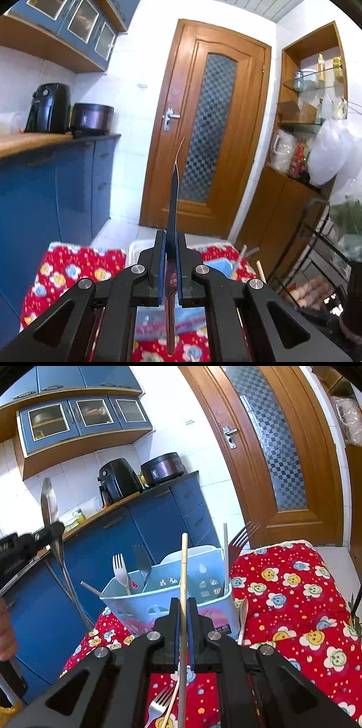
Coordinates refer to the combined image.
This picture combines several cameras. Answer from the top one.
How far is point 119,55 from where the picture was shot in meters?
1.10

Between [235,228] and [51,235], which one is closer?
[51,235]

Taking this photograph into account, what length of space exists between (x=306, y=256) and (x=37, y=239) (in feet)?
3.68

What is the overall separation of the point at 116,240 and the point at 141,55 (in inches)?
61.06

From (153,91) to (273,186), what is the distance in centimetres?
115.1

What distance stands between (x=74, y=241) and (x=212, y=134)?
1.25m

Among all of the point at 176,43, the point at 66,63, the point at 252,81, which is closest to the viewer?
the point at 66,63

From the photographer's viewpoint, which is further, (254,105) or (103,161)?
(254,105)

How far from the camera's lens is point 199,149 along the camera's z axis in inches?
53.86

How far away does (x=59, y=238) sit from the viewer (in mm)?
657

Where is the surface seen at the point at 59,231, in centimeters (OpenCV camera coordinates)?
(-59.2, 23.9, 65.7)

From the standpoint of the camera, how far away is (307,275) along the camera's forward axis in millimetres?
497

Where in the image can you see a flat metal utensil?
(174, 195)

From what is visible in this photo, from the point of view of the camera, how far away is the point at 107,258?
376 mm

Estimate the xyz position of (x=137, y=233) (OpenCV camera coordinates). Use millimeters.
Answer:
(-383, 456, 1425)

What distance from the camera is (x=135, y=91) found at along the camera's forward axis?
121.7 cm

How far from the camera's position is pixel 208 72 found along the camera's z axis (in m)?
1.18

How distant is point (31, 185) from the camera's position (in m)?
0.43
